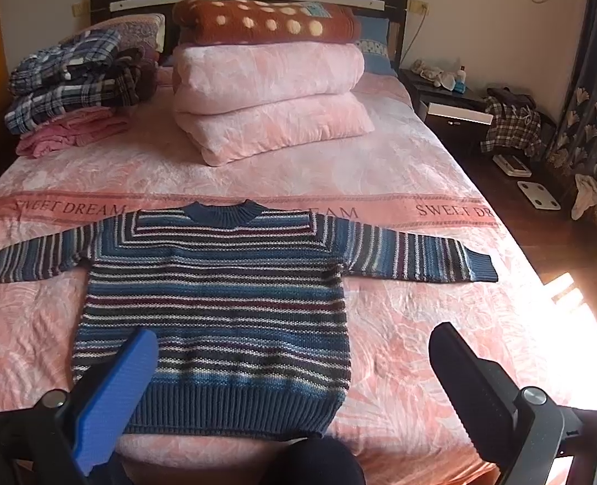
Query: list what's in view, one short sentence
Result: There's a striped sweater, a bed with a pink cover, folded bedding, a pile of plaid clothes, a nightstand, a curtain and two gripper jaws.
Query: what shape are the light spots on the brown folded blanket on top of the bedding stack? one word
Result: Round
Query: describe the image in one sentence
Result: A striped knit sweater is laid out on a pink bed in front of two grippers, with folded bedding and clothes stacked behind it.
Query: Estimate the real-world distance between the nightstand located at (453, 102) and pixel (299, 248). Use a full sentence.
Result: The real-world distance between the nightstand located at (453, 102) and pixel (299, 248) is approximately 4.8 ft.
